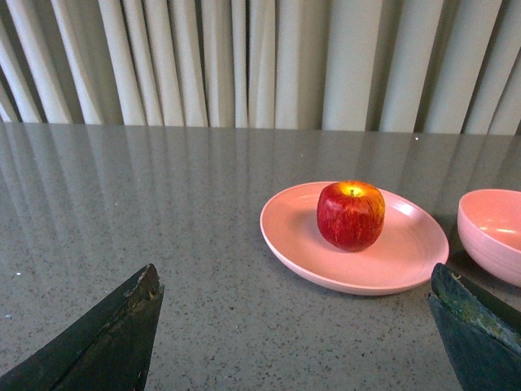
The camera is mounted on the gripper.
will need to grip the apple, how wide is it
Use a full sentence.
The width of the apple is 6.6 centimeters.
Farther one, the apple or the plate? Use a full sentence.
In terms of distance to the camera, between the apple and the plate the larger belongs to the plate.
